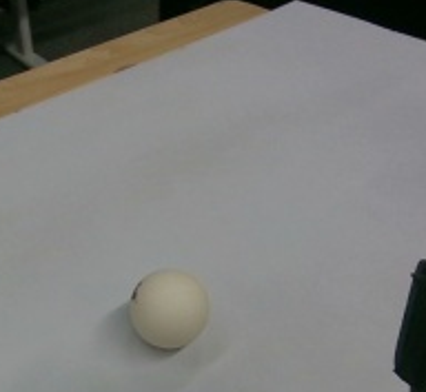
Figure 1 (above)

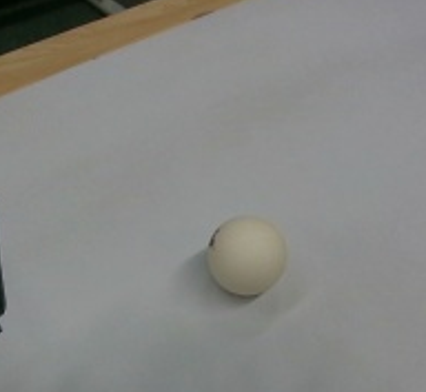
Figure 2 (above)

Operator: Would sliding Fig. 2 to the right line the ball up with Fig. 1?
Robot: No.
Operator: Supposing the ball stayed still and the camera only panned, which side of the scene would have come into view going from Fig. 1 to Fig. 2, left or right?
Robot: Left.
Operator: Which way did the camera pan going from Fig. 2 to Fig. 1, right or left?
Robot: Right.
